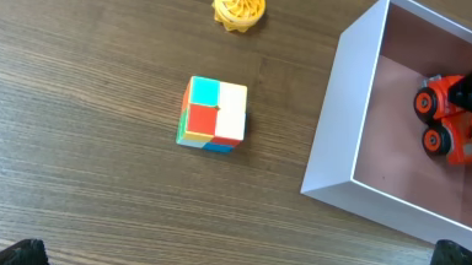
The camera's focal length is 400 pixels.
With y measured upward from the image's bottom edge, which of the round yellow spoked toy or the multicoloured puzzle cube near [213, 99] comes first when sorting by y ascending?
the multicoloured puzzle cube
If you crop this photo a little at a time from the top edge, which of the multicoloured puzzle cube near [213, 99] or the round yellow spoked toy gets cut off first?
the round yellow spoked toy
